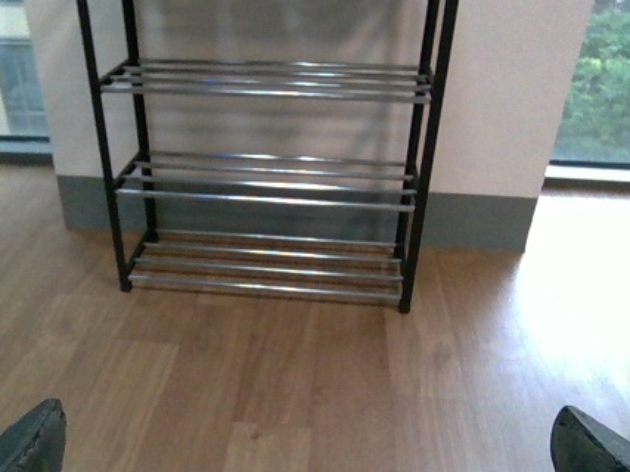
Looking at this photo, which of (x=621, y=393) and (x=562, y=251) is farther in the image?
(x=562, y=251)

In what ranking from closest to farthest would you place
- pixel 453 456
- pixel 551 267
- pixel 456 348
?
1. pixel 453 456
2. pixel 456 348
3. pixel 551 267

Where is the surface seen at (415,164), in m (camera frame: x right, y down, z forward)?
(0.186, -0.133, 1.145)

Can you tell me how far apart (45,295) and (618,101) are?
1386 mm

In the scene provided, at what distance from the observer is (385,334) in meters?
0.978

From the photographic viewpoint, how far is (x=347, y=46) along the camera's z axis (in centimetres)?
107.9

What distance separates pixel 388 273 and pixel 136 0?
0.688m

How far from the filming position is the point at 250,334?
959 mm

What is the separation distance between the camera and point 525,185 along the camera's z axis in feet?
3.905

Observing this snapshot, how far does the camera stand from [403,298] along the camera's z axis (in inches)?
41.14

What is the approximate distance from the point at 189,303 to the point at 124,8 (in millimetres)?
536

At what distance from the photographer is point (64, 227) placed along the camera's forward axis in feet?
4.179

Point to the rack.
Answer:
(428, 120)

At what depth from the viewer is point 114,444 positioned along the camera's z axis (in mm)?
729

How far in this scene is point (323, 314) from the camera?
3.347 ft

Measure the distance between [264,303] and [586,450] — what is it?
3.178 feet

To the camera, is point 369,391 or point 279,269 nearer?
point 369,391

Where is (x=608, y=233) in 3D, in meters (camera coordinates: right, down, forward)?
(0.646, -0.002, 1.360)
